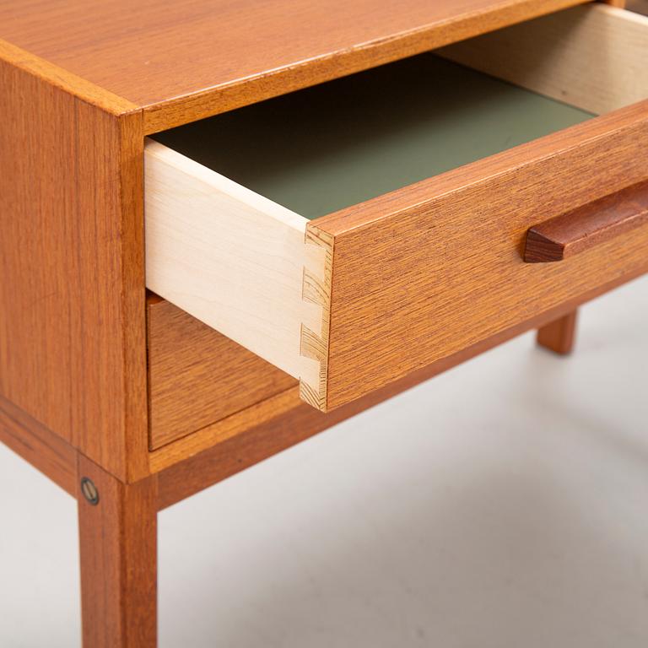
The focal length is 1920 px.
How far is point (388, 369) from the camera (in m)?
1.371
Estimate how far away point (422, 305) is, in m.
1.372
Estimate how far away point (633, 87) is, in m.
1.716
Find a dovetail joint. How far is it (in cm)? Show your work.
Position in the image: (321, 299)
Edge pixels: (315, 407), (320, 231)
Span in pixels = √((320 - 315)² + (407 - 231)²) = 176 px
Actual span ≈ 12.0 cm
Depth = focal length · actual span / span in pixels = 1920 · 12.0 / 176 = 130.9 cm
